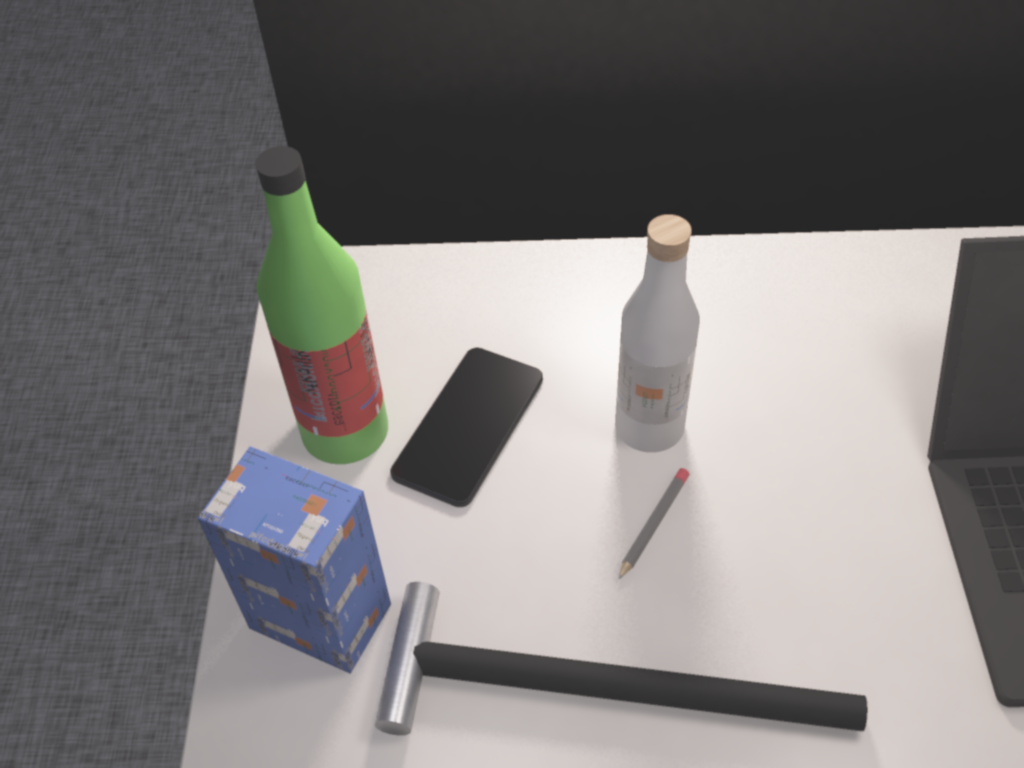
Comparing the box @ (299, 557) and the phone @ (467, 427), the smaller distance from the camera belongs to the box.
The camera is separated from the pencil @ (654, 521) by 93 centimetres.
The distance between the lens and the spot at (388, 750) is 83 centimetres.
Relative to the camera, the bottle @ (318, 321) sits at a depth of 84 centimetres.
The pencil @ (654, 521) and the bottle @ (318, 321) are 31 centimetres apart.
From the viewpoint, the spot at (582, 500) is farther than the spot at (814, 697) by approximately 14 centimetres.
